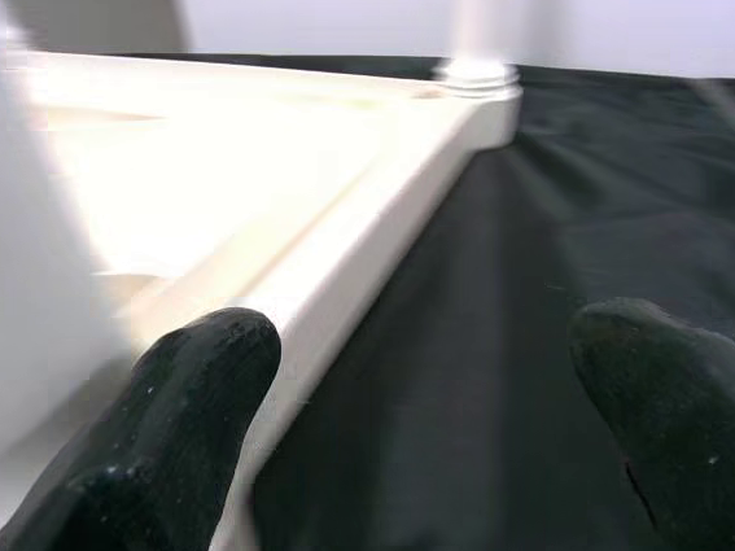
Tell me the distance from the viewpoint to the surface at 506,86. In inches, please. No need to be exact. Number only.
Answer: 15
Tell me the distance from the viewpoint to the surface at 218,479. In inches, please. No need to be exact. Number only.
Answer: 3
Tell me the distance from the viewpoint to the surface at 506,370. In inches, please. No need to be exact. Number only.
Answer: 8
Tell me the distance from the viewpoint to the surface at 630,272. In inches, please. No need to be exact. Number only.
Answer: 10
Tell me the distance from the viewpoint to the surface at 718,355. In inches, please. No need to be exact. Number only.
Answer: 3
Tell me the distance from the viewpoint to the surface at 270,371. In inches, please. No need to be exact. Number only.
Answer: 4
